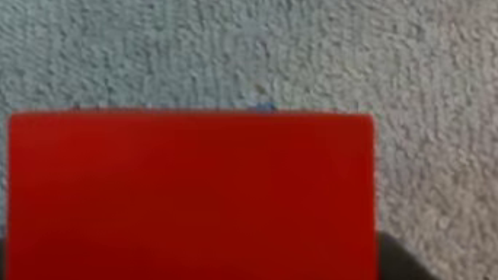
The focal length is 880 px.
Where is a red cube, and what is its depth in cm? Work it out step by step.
Pixel: (190, 242)
Opposite edges: (6, 246), (376, 246)
Span in pixels = 376 - 6 = 370 px
Actual span ≈ 3.8 cm
Distance = focal length * actual span / span in pixels = 880 * 3.8 / 370 = 9.0 cm
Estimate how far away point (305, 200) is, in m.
0.091
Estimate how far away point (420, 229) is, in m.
0.176
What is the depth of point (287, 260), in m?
0.091
